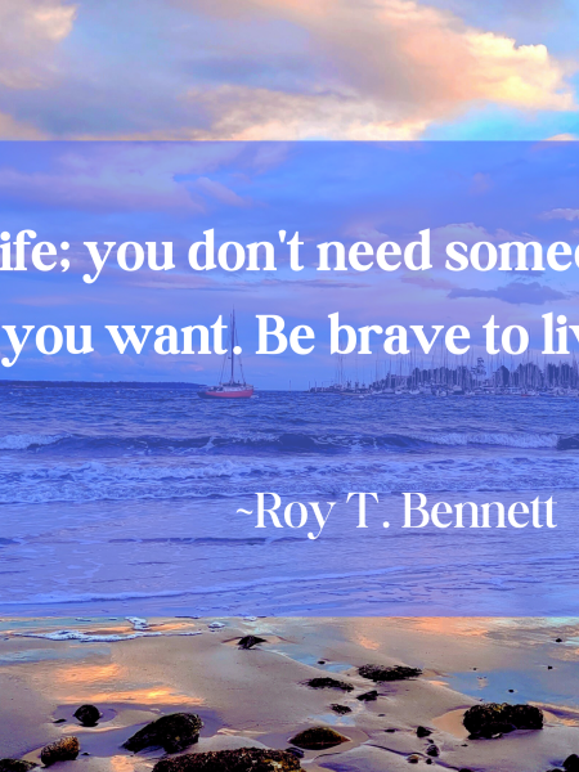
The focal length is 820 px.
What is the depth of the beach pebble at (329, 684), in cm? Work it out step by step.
Opposite edges: (303, 682), (354, 687)
Real span: about 33.5 cm
Span in pixels = sqrt((354 - 303)^2 + (687 - 682)^2) = 51 px
Distance from the camera = focal length * real span / span in pixels = 820 * 33.5 / 51 = 538.6 cm
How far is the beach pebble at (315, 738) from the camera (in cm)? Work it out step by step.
Opposite edges: (288, 741), (347, 737)
Real span: about 30.9 cm
Span in pixels = sqrt((347 - 288)^2 + (741 - 737)^2) = 59 px
Distance from the camera = focal length * real span / span in pixels = 820 * 30.9 / 59 = 429.5 cm
